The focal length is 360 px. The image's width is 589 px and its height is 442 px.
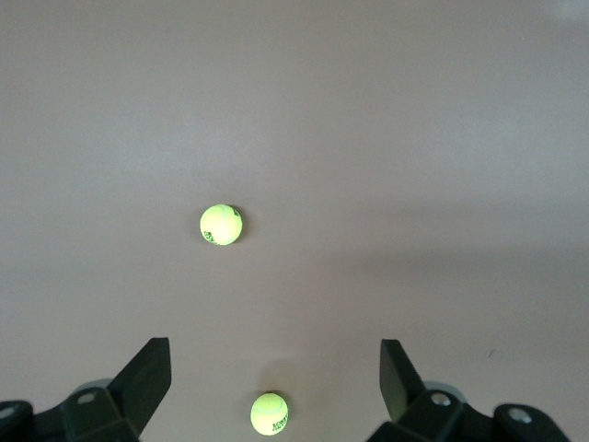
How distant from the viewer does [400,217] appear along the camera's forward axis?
2.057 feet

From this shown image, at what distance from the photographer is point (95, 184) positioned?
0.628m

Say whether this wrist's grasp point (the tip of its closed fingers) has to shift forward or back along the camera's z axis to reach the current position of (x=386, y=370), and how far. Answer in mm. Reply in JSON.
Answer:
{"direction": "back", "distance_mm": 24}

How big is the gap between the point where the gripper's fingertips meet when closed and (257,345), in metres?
0.531

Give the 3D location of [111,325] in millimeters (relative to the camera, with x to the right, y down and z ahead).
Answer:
(-348, 189, 664)

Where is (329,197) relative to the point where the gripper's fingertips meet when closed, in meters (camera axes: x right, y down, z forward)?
(0.067, -0.110, 0.460)

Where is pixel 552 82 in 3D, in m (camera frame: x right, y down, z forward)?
(0.427, -0.238, 0.591)

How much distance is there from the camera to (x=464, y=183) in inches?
24.28

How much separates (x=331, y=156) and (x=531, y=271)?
0.415 m

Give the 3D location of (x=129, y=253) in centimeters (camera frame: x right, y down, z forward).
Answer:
(-30.5, 5.2, 64.4)

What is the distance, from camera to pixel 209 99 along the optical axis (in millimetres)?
604

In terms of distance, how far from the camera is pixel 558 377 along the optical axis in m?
0.663

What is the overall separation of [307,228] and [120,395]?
52.4 centimetres

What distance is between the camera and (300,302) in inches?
25.65

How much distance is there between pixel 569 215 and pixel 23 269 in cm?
98.8

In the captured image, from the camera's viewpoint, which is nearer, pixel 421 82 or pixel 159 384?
pixel 159 384

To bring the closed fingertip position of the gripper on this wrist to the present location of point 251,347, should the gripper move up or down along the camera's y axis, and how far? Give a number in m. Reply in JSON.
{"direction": "down", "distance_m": 0.167}

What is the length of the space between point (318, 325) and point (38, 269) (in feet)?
1.730

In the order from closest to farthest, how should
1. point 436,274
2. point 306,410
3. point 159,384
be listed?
point 159,384 < point 436,274 < point 306,410

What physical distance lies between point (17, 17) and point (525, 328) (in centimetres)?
103.5

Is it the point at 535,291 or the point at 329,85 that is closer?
the point at 329,85

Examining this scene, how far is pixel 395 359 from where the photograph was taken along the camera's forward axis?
0.429 ft

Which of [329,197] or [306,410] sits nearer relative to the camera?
[329,197]

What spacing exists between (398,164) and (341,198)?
114mm

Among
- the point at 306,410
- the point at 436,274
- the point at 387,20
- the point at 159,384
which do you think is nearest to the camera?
the point at 159,384

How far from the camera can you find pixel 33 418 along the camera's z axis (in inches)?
4.02

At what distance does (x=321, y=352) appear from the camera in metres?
0.664
